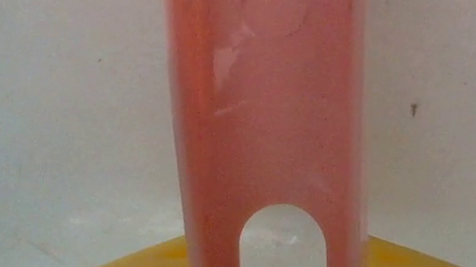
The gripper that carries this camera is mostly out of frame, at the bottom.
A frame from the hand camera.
From where the picture was taken, the dustpan seen at (x=265, y=74) is about 3 inches away.
